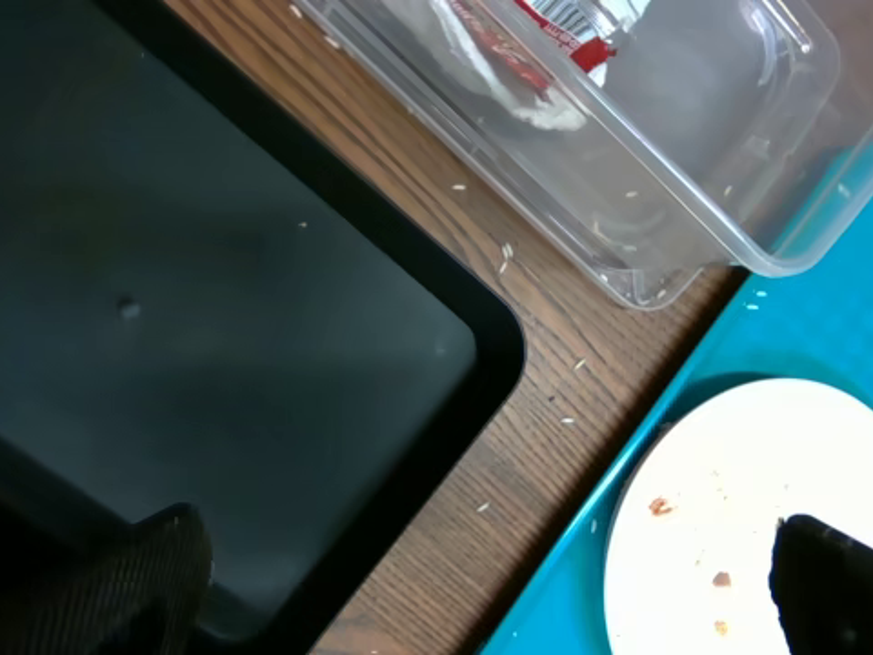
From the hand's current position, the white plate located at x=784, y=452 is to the right.
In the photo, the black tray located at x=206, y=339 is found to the left of the gripper.
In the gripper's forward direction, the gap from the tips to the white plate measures 17.1 cm.
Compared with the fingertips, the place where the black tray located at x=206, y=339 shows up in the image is higher.
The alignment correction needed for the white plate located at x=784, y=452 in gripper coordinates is 14.9 cm right and 11.6 cm down.
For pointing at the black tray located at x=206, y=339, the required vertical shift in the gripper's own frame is down.
